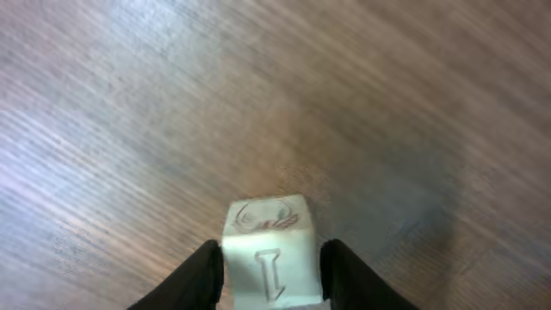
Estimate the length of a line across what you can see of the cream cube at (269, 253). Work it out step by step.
Real size ≈ 2.8 cm
Edge pixels: (225, 258), (315, 248)
Size in pixels = √((315 - 225)² + (258 - 248)²) = 91 px
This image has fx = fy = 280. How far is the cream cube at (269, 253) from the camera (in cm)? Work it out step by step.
Depth = focal length · real size / size in pixels = 280 · 2.8 / 91 = 8.6 cm
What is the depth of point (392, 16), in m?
0.104
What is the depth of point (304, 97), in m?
0.110
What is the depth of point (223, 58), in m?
0.105
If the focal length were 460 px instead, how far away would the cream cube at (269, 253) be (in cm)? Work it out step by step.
Depth = focal length · real size / size in pixels = 460 · 2.8 / 91 = 14.2 cm
